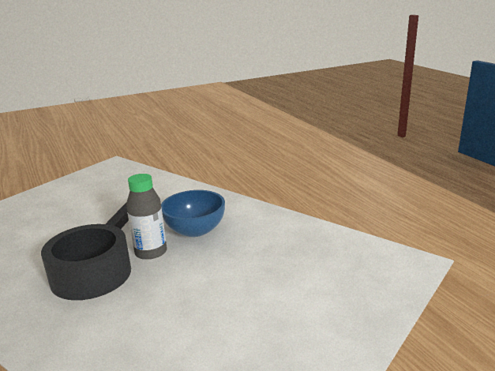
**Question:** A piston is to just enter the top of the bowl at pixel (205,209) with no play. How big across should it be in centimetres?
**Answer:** 8.5

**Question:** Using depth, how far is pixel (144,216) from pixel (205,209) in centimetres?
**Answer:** 13.2

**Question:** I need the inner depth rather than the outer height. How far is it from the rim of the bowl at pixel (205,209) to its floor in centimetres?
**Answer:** 3.8

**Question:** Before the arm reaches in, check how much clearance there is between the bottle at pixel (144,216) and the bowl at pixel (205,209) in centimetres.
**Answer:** 0.8

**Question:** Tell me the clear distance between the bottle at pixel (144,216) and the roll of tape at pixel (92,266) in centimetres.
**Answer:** 1.4

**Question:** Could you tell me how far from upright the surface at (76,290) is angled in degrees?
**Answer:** 0

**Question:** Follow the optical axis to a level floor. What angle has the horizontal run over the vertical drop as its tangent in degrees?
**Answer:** 65

